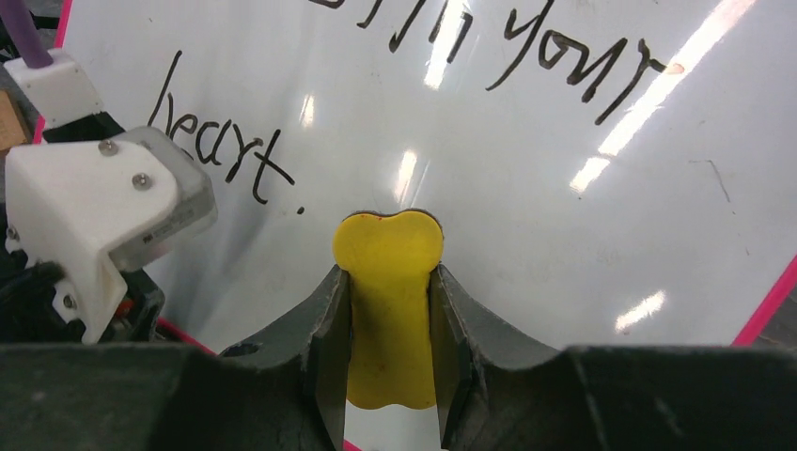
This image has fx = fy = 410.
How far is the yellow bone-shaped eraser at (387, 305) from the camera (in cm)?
13.7
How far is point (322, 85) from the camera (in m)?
0.206
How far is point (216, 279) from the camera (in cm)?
25.1
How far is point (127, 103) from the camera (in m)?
0.237
